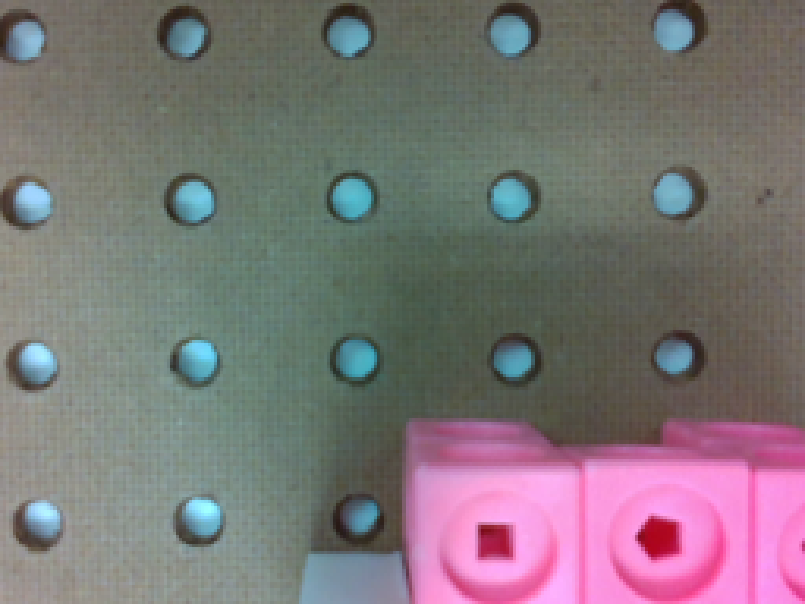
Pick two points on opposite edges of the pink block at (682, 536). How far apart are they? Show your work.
Real size ≈ 1.8 cm
Edges: (586, 536), (749, 536)
Size in pixels = 749 − 586 = 163 px
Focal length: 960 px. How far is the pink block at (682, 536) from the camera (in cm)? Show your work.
Distance = focal length × real size ÷ size in pixels = 960 × 1.8 ÷ 163 = 10.6 cm
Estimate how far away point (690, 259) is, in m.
0.150
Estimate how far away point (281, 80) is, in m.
0.149
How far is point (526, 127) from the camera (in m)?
0.149
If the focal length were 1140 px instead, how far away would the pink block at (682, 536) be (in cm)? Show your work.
Distance = focal length × real size ÷ size in pixels = 1140 × 1.8 ÷ 163 = 12.6 cm
